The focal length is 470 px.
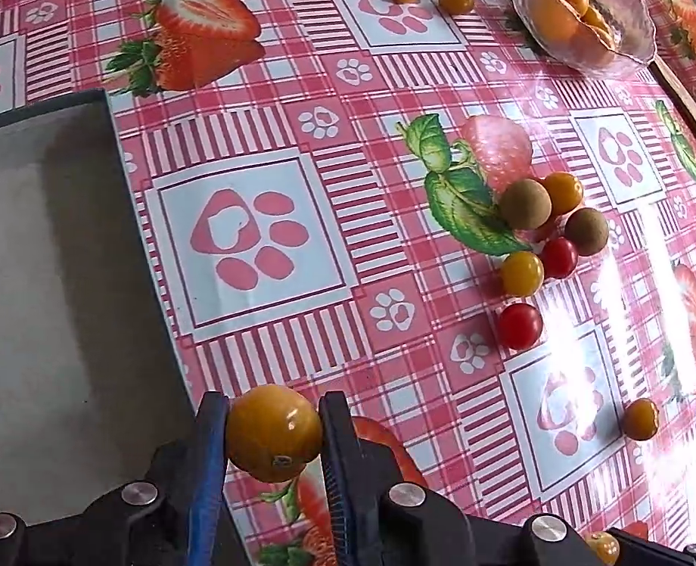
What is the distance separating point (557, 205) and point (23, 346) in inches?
10.13

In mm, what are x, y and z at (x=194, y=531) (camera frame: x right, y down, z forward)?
(-24, 41, 66)

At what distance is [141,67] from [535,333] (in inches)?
8.83

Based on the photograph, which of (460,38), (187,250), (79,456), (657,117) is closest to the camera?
(79,456)

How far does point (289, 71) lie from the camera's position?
21.7 centimetres

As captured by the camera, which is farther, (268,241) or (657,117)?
(657,117)

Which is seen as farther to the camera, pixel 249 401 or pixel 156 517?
pixel 249 401

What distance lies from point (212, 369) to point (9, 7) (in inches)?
9.66

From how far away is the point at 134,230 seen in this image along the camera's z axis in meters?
0.174

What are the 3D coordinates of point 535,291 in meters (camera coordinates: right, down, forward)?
(0.089, 0.004, 0.208)

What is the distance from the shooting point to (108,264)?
167 mm

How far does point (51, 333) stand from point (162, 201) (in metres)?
0.072

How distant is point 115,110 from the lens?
0.617 feet

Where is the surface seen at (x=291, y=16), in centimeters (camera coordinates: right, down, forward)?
(-2.7, -14.9, 22.9)

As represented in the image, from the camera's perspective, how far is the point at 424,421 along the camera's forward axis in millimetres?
190

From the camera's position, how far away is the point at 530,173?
24.2 centimetres

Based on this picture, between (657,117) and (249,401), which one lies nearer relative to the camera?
(249,401)

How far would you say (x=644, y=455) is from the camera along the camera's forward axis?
22.0 cm

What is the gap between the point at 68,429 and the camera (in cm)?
14.6

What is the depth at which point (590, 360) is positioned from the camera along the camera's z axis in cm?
22.3

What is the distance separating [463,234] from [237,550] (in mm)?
169

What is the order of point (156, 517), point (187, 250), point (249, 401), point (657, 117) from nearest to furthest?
point (156, 517), point (249, 401), point (187, 250), point (657, 117)

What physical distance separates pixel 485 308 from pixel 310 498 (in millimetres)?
114
